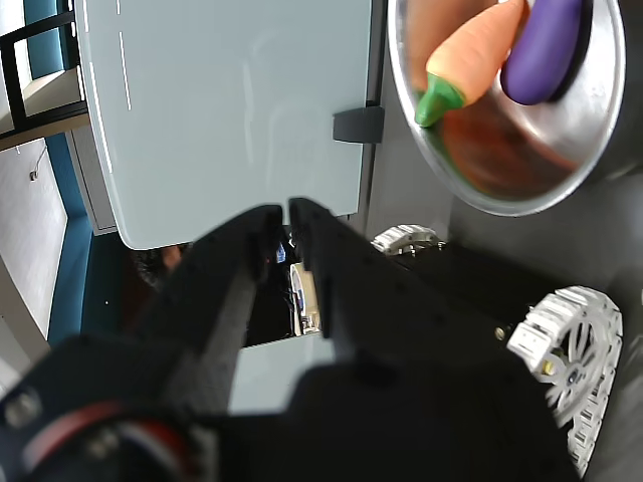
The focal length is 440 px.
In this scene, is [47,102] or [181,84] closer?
[181,84]

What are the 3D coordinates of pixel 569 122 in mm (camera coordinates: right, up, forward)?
(187, 89, 257)

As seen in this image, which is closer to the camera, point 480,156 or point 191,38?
point 480,156

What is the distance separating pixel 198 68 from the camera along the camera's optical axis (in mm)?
479

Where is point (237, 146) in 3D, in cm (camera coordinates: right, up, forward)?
(-9.7, 13.0, 55.9)

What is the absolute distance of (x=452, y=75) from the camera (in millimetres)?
268

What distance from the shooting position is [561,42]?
21.7cm

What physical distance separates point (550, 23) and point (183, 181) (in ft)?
1.605

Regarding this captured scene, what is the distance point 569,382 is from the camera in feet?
0.767

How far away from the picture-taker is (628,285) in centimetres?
23.1

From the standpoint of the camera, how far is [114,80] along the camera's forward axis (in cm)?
45.1

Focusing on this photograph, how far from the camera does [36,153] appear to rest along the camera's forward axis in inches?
138.70

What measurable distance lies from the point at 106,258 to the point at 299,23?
414.8cm

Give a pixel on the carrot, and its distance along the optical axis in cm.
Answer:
(471, 56), 26.4 cm

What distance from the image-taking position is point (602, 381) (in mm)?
247

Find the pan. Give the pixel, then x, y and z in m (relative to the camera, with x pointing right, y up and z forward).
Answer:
[548,162], at (0.173, 0.060, 0.273)

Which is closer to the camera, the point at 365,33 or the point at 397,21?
the point at 397,21

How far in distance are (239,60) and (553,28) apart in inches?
14.84

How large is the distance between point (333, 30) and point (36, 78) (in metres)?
3.933
